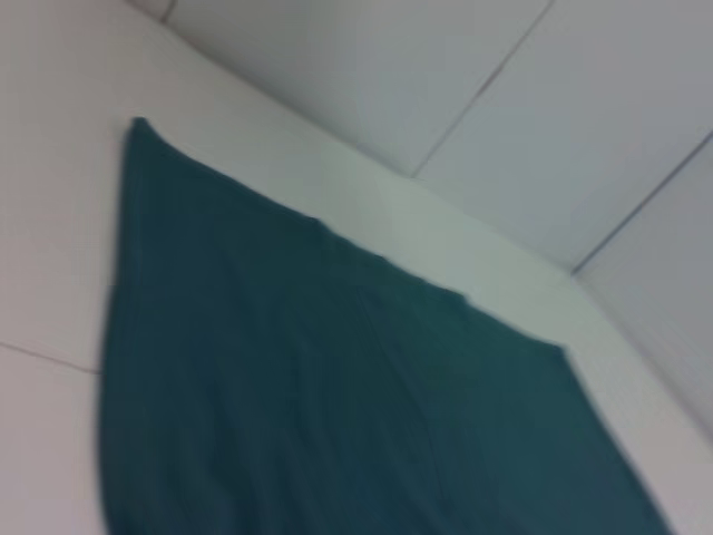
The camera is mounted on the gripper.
Q: At what distance from the camera does the shirt at 335,390 appear?
a: 91 cm
b: 44 cm
c: 22 cm
d: 11 cm
A: b
Q: Determine the additional camera distance of the spot at 506,190 over the spot at 303,133.
a: 10 cm
b: 21 cm
A: b
Q: What's the distance to the spot at 410,89 from the camera position?
a: 42 cm
b: 91 cm
A: b
Q: Where along the depth axis is the spot at 566,166, counting from the camera?
a: 183 cm
b: 105 cm
A: b
Q: does the spot at 416,493 sit closer to the lens than the spot at 20,302 does
a: Yes
b: No
A: b
Q: Estimate how far from the lens the spot at 525,153 is.
a: 25 cm
b: 50 cm
c: 102 cm
d: 206 cm
A: c
